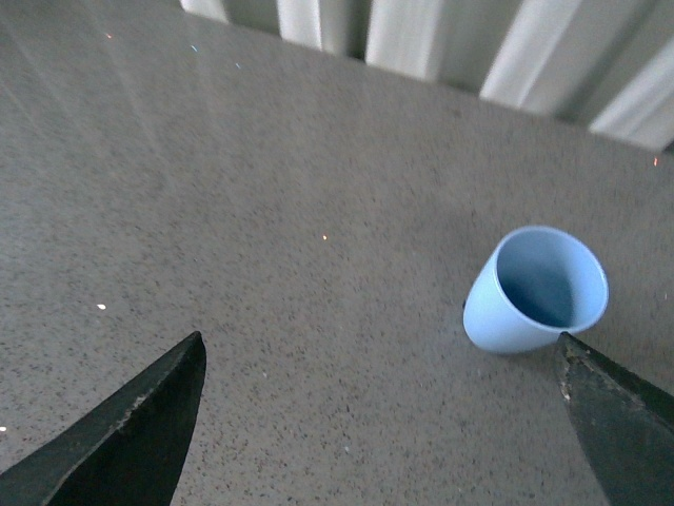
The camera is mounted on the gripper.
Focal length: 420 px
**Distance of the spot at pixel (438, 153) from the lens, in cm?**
47.0 centimetres

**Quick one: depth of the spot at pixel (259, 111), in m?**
0.492 metres

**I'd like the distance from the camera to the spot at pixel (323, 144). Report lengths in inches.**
18.4 inches

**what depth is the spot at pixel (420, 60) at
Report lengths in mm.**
509 millimetres

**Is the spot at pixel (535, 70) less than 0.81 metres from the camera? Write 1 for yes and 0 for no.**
1

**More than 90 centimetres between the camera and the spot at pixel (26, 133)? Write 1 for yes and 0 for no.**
0

